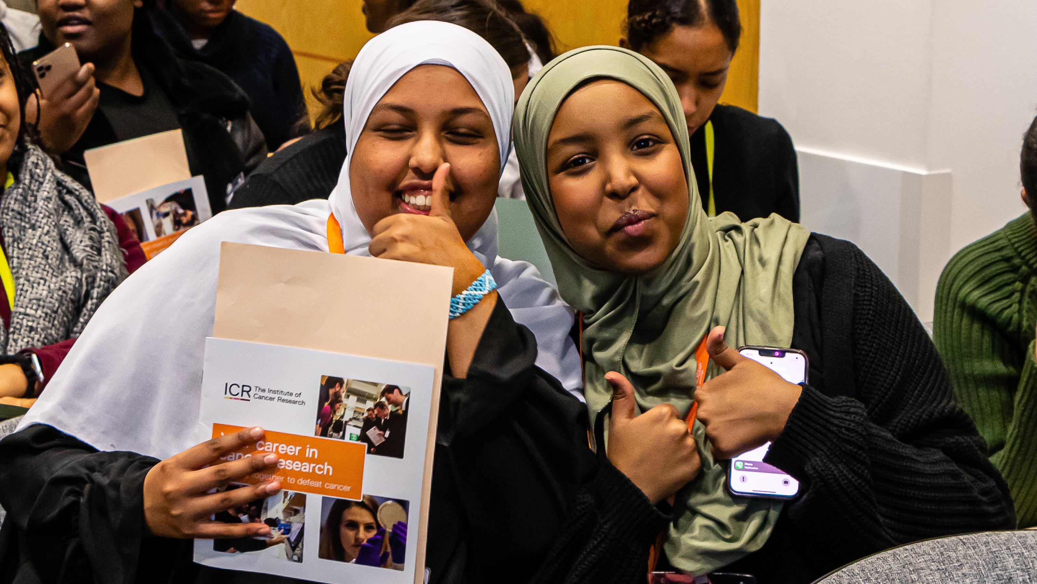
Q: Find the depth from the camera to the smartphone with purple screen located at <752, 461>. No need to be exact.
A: Roughly 1.3m.
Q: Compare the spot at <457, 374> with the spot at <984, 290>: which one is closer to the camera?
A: The spot at <457, 374> is closest.
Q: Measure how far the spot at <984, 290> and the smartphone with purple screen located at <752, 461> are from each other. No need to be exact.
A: About 0.6m, straight-line.
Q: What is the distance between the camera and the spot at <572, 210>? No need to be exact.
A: Approximately 1.4m.
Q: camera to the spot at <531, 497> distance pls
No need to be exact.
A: Looks like 1.3m.
